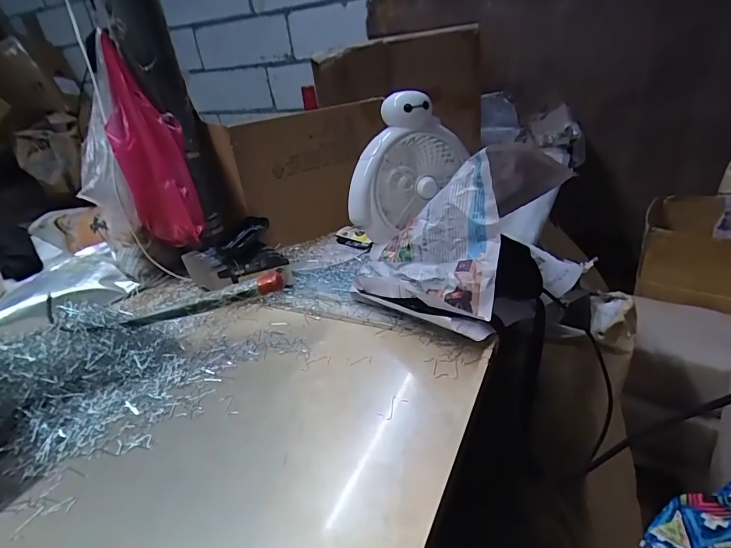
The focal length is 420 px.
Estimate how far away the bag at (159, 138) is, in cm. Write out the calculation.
Edges: (104, 31), (186, 246)
True span: about 38.4 cm
Span in the image = sqrt((186 - 104)^2 + (246 - 31)^2) = 230 px
Distance from the camera = focal length * true span / span in the image = 420 * 38.4 / 230 = 70.1 cm
